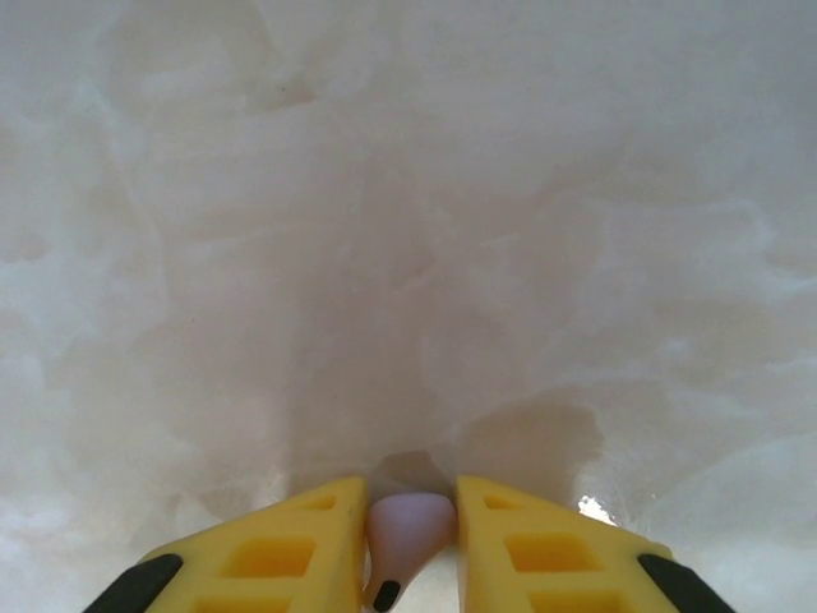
Right now, the pale pink earbud is 1.1 centimeters from the gripper tips.
